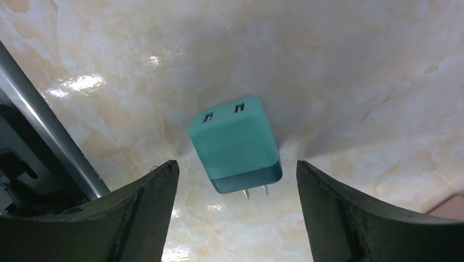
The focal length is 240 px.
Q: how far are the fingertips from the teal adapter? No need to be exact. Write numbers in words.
Three centimetres.

